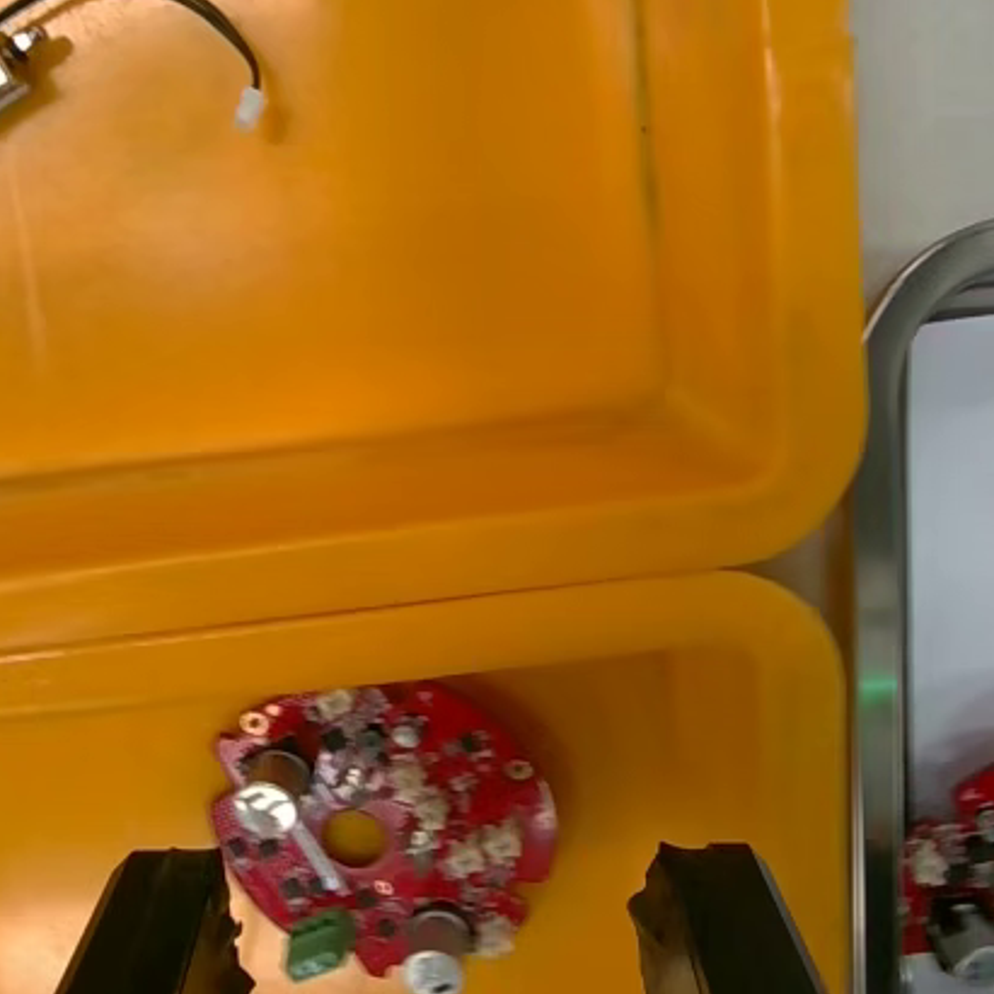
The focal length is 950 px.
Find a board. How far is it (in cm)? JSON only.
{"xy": [378, 828], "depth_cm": 25.8}
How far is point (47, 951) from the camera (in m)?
0.27
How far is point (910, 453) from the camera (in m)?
0.24
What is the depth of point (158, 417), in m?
0.24
